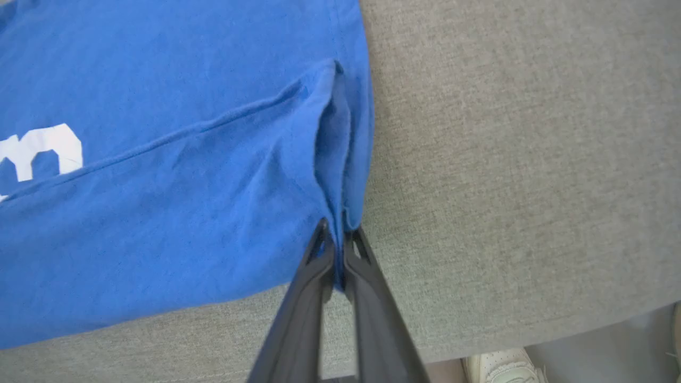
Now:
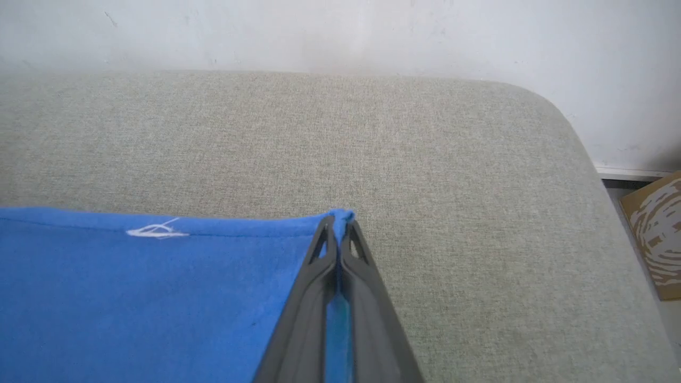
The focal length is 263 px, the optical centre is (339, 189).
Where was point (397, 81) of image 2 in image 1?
out of view
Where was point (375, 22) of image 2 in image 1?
out of view
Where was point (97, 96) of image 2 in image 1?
out of view
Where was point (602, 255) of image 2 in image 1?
out of view
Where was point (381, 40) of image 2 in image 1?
out of view
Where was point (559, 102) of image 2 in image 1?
out of view
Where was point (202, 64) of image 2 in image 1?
out of view
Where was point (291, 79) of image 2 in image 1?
out of view
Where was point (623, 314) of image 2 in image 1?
out of view
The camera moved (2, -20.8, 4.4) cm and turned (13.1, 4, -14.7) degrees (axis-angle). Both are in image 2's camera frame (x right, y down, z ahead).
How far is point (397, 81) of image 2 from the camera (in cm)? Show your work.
In image 1: out of view, so can't triangulate
Depth ≈ 28.2 cm
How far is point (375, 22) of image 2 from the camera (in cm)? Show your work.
In image 1: out of view, so can't triangulate
Depth ≈ 32.9 cm
